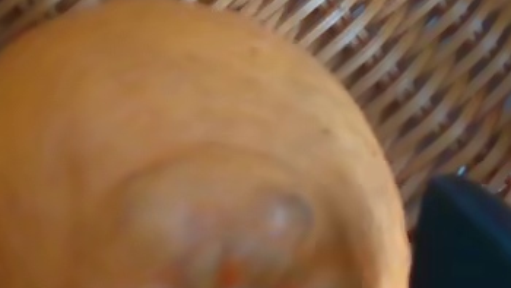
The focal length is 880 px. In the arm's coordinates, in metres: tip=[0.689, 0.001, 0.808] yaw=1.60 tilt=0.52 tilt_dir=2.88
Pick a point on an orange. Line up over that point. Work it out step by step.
Orange: pixel (158, 182)
Going straight down, the gripper lands at: (160, 242)
Error right in the picture ~ -0.004 m
Error up in the picture ~ 0.010 m
Picture right, in the arm's axes = (cos(yaw), sin(yaw)) = (cos(1.60), sin(1.60)) = (-0.029, 1.000)
Picture up, in the arm's axes = (-sin(yaw), cos(yaw)) = (-1.000, -0.029)
Move = error right * picture right + error up * picture up = -0.004 * (-0.029, 1.000) + 0.010 * (-1.000, -0.029) = (-0.010, -0.004) m
Goal = tip + move = (0.689, 0.001) + (-0.010, -0.004) = (0.679, -0.003) m
Length of the move = sqrt((-0.010)**2 + (-0.004)**2) = 0.011 m
Lined up already (within 0.02 m)? 0.011 < 0.02, so yes
